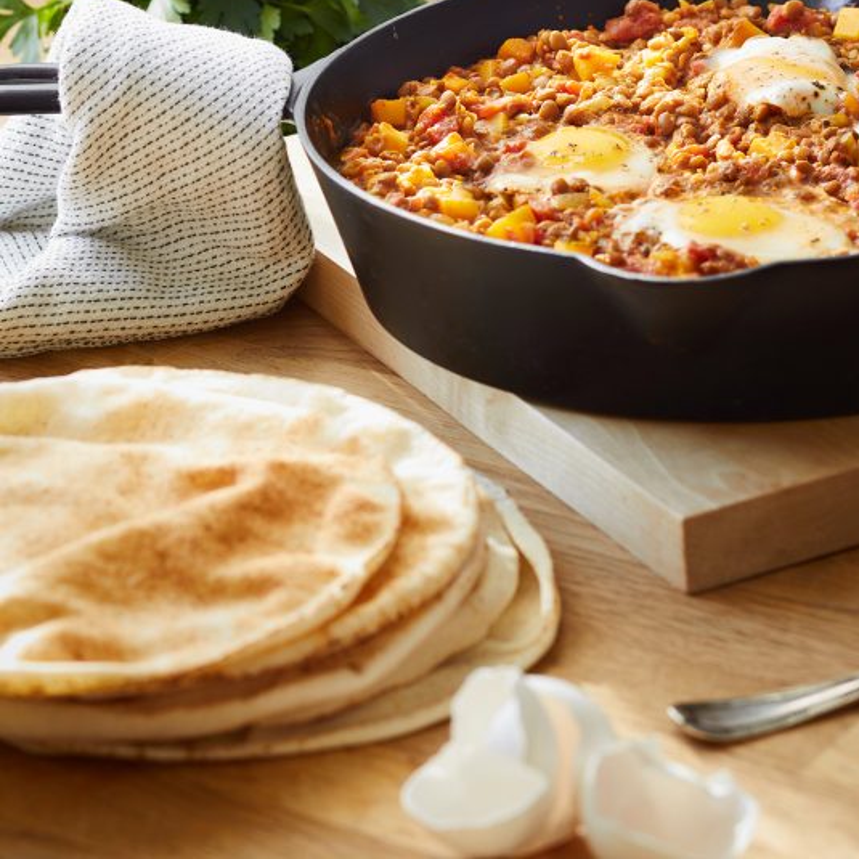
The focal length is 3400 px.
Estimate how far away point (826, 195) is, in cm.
122.2
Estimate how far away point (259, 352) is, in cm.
129.3
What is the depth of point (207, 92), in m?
1.299
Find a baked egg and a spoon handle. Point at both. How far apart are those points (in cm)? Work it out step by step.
Baked egg: pixel (740, 225), depth ≈ 119.0 cm
Spoon handle: pixel (850, 689), depth ≈ 105.6 cm
Gap across the image ≈ 13.9 cm
Depth gap = 119.0 − 105.6 = 13.4 cm
Total distance = √(gap across the image² + depth gap²) = √(13.9² + 13.4²) = 19.3 cm
